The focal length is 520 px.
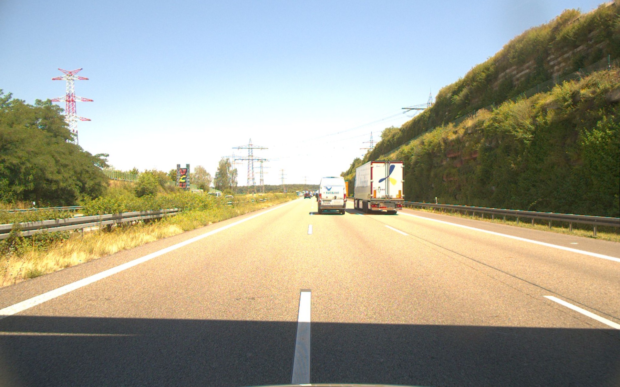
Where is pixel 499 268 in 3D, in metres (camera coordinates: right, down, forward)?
(3.82, 1.55, 10.79)

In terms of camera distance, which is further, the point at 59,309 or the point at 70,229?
the point at 70,229

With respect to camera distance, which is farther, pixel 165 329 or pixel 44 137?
pixel 44 137

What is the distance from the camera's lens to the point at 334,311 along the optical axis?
6.82m

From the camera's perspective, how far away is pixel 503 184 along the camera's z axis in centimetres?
3753

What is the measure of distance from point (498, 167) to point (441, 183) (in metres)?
17.8

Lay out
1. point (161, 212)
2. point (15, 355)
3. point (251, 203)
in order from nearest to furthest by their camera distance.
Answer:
point (15, 355)
point (161, 212)
point (251, 203)

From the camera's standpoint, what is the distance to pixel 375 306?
708 cm

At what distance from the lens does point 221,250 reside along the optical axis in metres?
13.7

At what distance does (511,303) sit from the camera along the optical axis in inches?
287

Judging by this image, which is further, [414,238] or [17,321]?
[414,238]

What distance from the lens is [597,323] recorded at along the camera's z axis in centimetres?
624

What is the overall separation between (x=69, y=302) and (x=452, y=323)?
517 centimetres

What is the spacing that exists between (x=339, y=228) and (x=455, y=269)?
40.9ft

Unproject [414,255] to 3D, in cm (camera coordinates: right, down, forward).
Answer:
(245, 155, 1294)

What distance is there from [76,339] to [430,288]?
17.4 feet

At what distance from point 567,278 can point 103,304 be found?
801 cm

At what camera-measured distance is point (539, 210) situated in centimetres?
2978

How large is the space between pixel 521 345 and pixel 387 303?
222 cm

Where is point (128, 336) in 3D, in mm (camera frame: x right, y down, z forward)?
(-1971, 1472, 5493)

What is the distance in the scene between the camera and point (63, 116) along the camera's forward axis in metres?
60.9

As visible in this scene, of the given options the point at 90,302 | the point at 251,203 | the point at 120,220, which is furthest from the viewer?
the point at 251,203

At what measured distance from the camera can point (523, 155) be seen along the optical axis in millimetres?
35099
